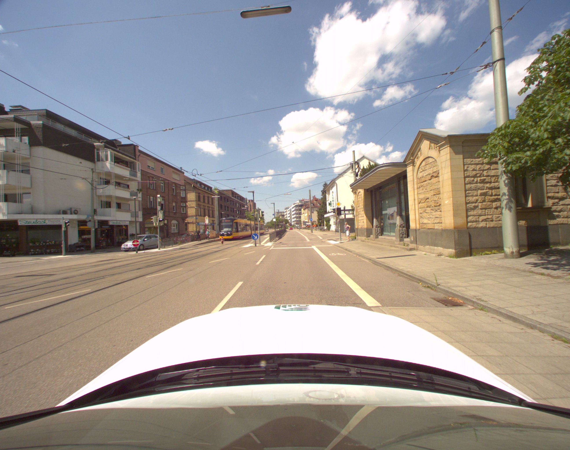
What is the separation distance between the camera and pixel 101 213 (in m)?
25.2

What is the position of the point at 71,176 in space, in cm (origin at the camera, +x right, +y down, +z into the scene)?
(-2304, -498, 2255)

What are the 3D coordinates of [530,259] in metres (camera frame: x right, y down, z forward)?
(7.59, 1.10, 6.71)

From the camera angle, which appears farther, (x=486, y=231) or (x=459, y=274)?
(x=486, y=231)

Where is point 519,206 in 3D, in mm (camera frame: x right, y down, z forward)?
(8909, -647, 8236)

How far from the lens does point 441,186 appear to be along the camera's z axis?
27.6 ft

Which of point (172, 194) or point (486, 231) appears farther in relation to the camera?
point (172, 194)

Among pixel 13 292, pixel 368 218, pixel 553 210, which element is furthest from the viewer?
pixel 368 218

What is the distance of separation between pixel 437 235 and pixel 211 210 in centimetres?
6092

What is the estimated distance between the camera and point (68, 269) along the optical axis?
10.5 m

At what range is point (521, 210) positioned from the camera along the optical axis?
7842mm

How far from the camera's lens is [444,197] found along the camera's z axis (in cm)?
828

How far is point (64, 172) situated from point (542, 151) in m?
33.5

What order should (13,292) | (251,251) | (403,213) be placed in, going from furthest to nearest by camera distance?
(251,251) → (403,213) → (13,292)

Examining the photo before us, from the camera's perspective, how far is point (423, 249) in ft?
31.9

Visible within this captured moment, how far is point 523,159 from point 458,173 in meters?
3.37

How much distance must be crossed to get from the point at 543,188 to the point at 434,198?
3.51 meters

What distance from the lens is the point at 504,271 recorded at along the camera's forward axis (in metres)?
5.76

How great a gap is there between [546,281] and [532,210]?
4.89 metres

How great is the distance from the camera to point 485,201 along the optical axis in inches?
313

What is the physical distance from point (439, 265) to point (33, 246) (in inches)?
1267

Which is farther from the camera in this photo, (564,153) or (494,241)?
(494,241)

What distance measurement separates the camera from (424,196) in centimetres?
964
